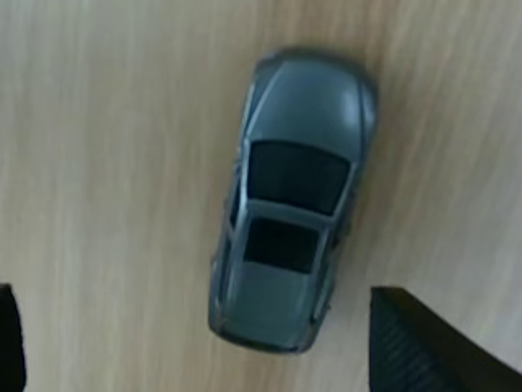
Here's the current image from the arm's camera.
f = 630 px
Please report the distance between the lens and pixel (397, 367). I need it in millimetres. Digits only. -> 102
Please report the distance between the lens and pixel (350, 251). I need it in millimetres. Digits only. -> 147
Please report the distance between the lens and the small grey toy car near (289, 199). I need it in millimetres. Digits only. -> 124
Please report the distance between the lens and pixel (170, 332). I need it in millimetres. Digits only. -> 165
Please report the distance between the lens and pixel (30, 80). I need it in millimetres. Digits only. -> 146
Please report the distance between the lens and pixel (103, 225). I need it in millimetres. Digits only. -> 157
